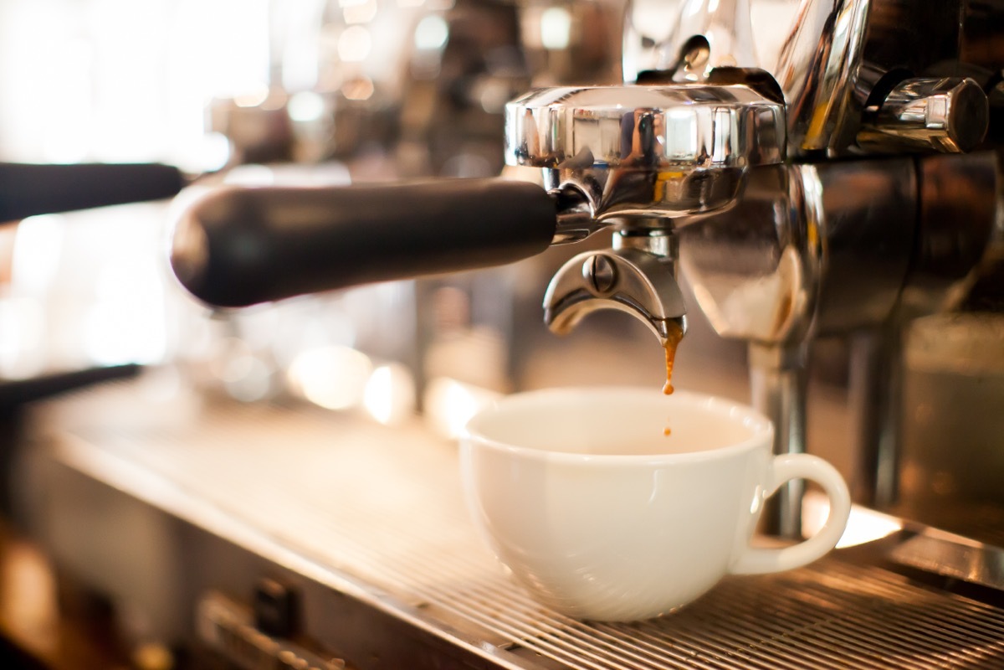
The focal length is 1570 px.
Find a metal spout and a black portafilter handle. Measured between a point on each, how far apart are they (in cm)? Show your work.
Metal spout: at (621, 286), depth: about 46.0 cm
Black portafilter handle: at (351, 236), depth: about 39.9 cm
Offset in the image plane: about 7.4 cm
Depth offset = 46.0 - 39.9 = 6.1 cm
Straight-line distance = sqrt(offset in the image plane^2 + depth offset^2) = sqrt(7.4^2 + 6.1^2) = 9.6 cm
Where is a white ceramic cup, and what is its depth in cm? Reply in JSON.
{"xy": [632, 497], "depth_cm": 45.2}
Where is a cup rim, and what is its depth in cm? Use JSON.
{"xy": [668, 458], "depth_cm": 45.2}
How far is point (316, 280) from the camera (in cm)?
39.6
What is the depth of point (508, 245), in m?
0.434
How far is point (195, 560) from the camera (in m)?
0.602
